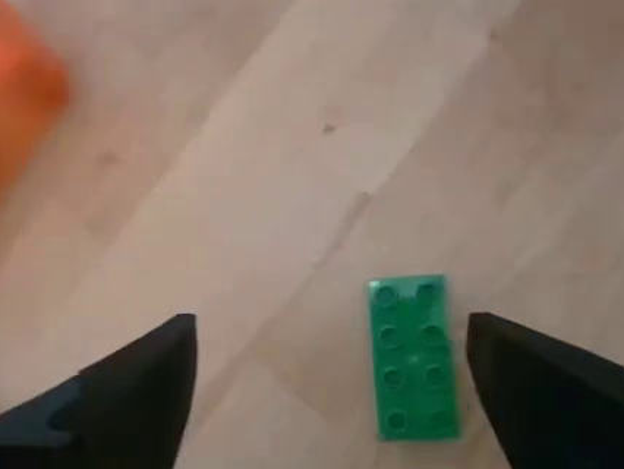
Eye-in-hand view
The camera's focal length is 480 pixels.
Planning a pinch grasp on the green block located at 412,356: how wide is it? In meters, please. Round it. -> About 0.03 metres.
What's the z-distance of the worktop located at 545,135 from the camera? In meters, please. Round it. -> About 0.21 metres.
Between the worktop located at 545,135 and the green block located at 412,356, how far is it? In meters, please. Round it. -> About 0.11 metres.
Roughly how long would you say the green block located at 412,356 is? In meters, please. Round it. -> About 0.06 metres.
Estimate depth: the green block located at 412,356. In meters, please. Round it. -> About 0.19 metres.
